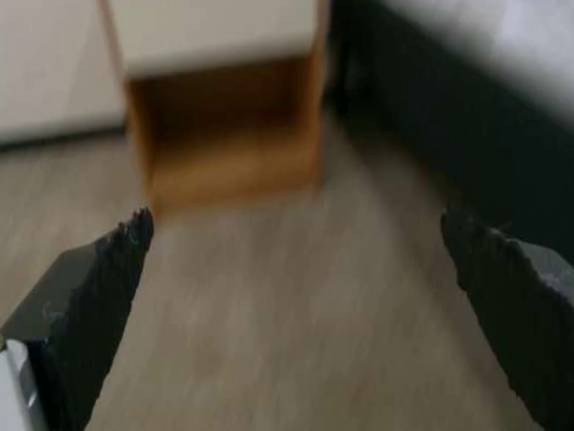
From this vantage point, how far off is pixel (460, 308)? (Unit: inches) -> ~23.4 in
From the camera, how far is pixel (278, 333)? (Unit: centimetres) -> ~58.0 cm
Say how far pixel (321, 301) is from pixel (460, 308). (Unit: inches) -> ~8.9 in
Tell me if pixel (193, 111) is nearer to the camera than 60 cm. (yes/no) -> no
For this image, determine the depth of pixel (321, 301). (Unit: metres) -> ~0.617 m
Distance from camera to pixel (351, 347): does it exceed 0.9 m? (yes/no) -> no
